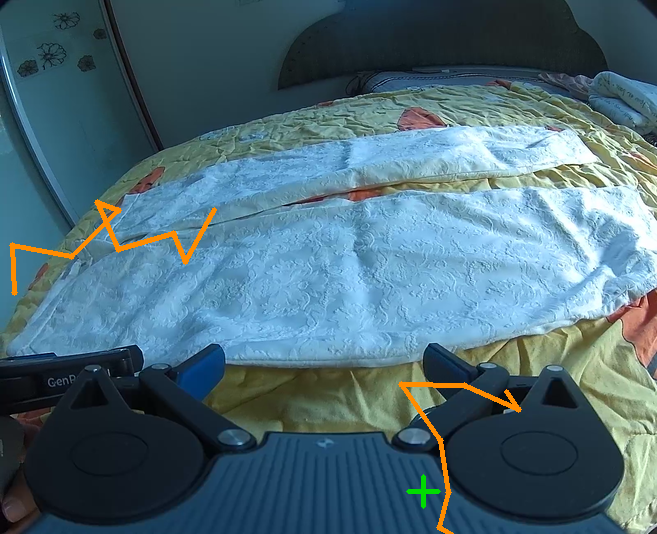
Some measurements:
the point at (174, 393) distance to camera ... 0.07 meters.
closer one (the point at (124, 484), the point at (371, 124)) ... The point at (124, 484).
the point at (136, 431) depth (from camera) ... 0.05 meters.
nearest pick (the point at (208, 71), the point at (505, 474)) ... The point at (505, 474).
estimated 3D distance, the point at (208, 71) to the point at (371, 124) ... 1.19 meters.
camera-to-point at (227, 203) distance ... 0.33 meters.
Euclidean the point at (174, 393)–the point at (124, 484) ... 0.04 meters.
